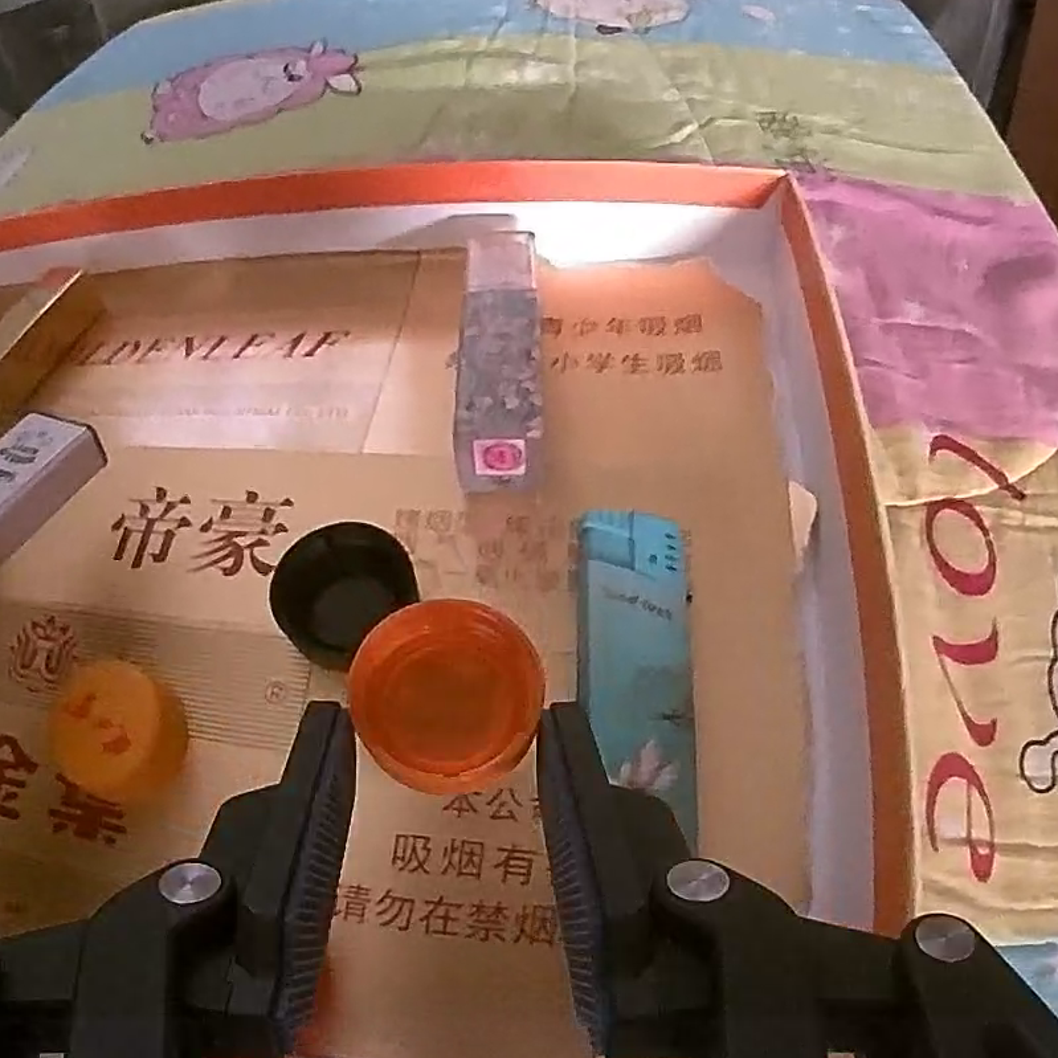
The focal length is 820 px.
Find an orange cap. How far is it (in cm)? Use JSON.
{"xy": [448, 686], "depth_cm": 12.5}
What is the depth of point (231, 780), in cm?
15.8
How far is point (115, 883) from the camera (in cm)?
14.8
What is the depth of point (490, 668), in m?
0.12
